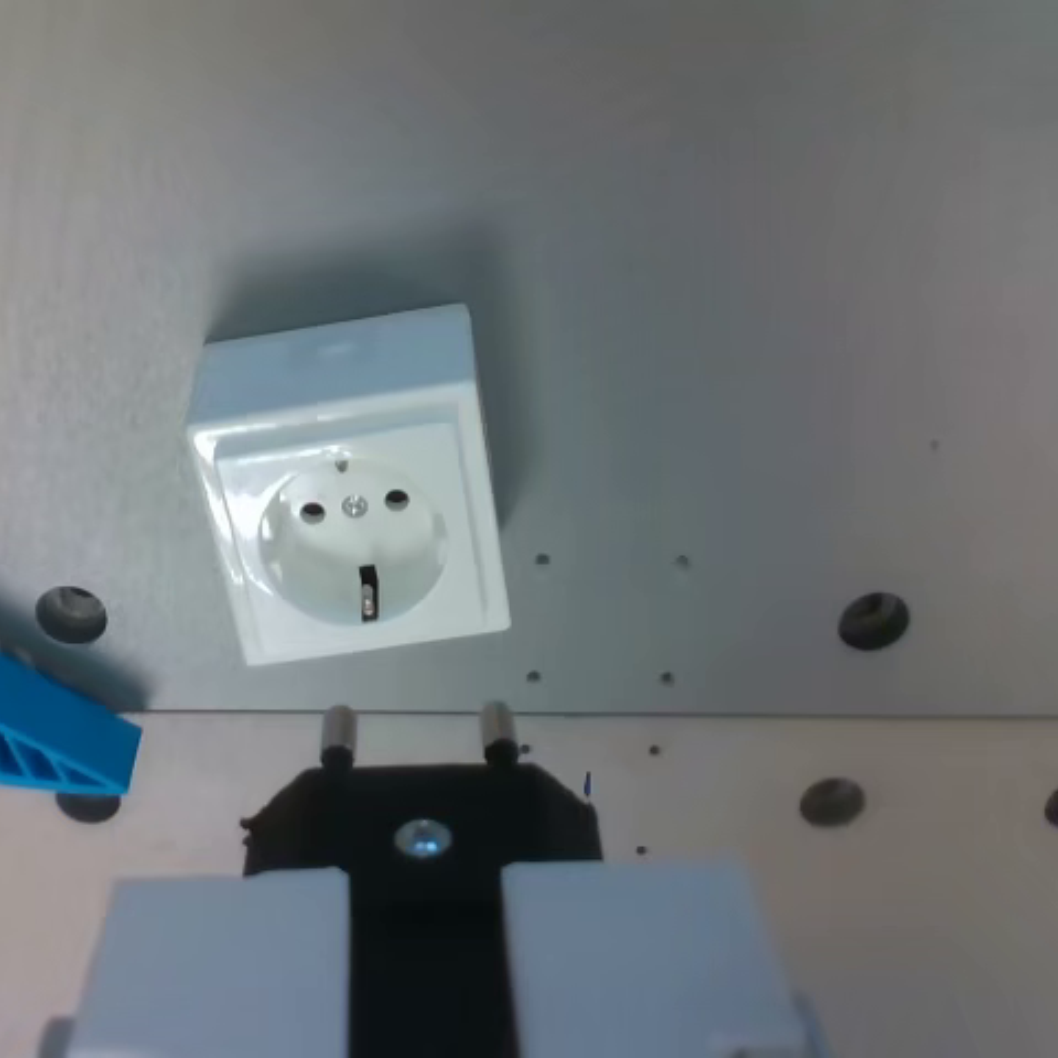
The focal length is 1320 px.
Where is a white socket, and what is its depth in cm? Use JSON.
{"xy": [336, 439], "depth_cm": 27.1}
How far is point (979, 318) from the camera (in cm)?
31.2
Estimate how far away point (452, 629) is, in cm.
29.4
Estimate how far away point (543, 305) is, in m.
0.309
